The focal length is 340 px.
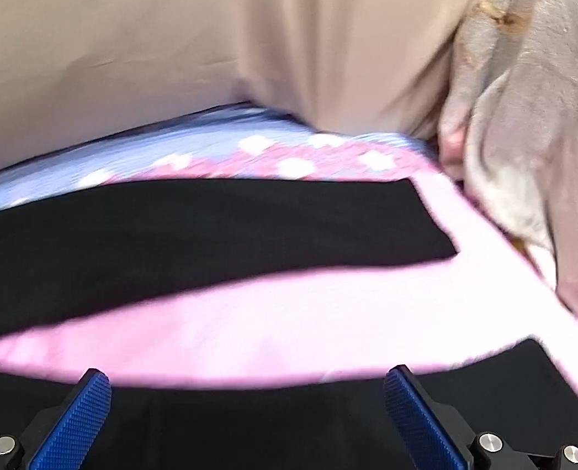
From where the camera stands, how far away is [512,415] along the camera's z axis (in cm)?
15.8

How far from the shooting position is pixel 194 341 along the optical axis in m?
0.19

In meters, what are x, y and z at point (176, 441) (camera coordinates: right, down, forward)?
(-0.052, 0.098, 0.134)

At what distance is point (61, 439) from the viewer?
6.1cm

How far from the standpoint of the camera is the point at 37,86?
0.25 m

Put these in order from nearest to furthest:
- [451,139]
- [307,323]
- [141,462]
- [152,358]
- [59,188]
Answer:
[141,462], [152,358], [307,323], [59,188], [451,139]

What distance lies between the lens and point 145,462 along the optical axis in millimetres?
123

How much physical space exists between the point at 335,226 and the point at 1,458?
26.3 centimetres

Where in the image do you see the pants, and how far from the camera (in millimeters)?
(136, 237), 241 millimeters

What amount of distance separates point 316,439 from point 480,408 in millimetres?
106

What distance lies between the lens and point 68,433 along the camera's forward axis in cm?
6.6

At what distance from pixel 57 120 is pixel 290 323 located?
330mm

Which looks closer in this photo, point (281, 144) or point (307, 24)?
point (307, 24)

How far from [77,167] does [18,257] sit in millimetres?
166

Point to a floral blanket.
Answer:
[567, 126]

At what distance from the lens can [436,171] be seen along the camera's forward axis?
0.40 metres

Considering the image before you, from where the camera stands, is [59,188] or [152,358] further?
[59,188]

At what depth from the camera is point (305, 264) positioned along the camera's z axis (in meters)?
0.24

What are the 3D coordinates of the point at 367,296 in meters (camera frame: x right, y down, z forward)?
(0.056, 0.042, 0.232)
